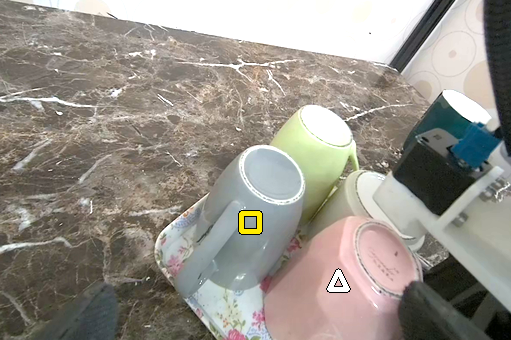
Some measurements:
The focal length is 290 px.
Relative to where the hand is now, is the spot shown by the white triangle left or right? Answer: Right!
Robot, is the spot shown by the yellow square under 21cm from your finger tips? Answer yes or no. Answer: yes
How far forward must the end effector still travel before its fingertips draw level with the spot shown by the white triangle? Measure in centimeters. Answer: It's 5.8cm.
